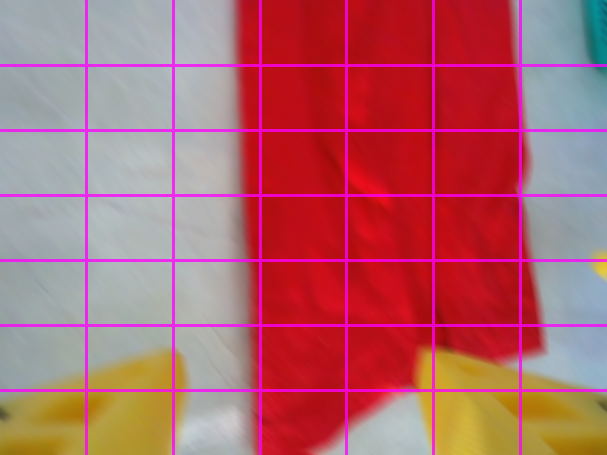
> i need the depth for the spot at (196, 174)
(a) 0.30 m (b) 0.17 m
b
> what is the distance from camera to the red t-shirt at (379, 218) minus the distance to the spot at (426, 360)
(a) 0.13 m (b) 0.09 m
a
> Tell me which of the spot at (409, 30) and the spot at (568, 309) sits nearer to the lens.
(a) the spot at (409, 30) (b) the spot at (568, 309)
a
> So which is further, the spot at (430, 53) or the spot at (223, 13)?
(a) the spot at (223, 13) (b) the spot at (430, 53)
b
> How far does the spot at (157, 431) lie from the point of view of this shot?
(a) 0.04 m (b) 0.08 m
b
